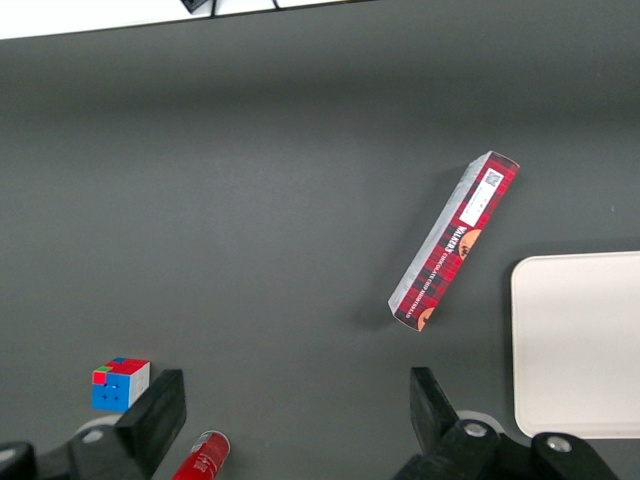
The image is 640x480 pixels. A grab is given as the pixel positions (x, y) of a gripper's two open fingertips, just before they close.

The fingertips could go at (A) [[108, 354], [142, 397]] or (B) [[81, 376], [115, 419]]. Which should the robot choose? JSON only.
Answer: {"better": "A", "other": "slips"}

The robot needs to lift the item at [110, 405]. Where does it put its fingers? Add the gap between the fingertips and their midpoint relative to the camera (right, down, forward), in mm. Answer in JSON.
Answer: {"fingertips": [[106, 356], [137, 402]], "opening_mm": 86, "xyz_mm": [-309, 207, 593]}

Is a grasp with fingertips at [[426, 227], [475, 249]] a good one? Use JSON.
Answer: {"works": true}

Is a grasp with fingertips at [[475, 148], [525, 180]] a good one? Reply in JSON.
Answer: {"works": false, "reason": "off_balance"}

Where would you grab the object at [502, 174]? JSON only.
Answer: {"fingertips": [[421, 226], [476, 258]]}

